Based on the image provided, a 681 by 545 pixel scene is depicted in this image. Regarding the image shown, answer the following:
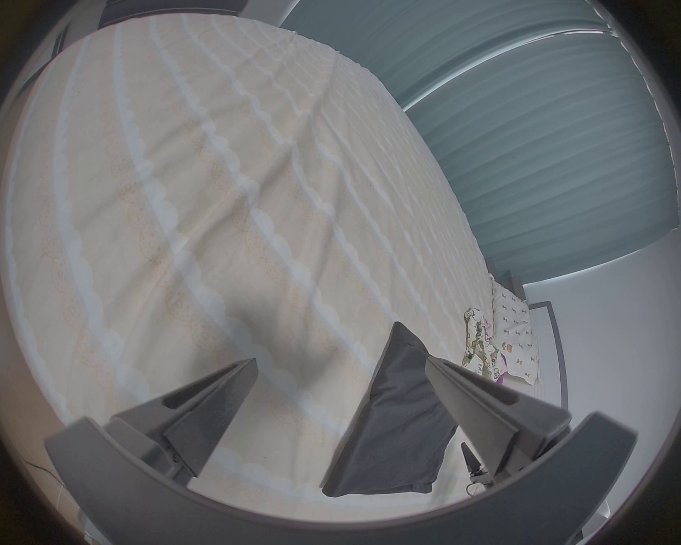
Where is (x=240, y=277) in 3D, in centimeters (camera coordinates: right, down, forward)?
(-7.8, 0.4, 13.4)

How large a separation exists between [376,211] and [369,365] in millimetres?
224

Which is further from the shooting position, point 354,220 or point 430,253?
point 430,253

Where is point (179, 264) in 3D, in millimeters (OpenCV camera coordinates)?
(-111, -5, 102)

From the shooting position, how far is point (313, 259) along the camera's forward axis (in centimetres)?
18.2

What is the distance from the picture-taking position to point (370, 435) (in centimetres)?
15.0

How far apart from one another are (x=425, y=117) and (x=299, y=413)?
1635mm

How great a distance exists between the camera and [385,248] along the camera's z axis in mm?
274

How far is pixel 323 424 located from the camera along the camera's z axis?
0.468 feet

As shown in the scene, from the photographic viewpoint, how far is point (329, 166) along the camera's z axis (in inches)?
9.19

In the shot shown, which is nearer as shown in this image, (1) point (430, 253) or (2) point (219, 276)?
(2) point (219, 276)

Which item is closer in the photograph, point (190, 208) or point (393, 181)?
point (190, 208)

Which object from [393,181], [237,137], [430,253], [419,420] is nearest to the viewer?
[237,137]

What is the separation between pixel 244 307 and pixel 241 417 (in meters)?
0.083

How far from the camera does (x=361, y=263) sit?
0.232 metres

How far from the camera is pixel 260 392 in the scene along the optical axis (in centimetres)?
11.9

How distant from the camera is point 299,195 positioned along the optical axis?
0.189 m

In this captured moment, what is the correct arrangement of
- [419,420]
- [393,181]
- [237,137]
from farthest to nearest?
[393,181]
[419,420]
[237,137]

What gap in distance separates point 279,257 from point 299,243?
27 mm

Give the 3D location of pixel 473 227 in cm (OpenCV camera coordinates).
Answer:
(110.9, -37.9, 130.1)

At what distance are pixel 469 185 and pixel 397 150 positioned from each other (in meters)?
1.102

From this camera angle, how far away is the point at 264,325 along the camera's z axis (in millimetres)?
137

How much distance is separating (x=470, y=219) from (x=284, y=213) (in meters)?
1.620
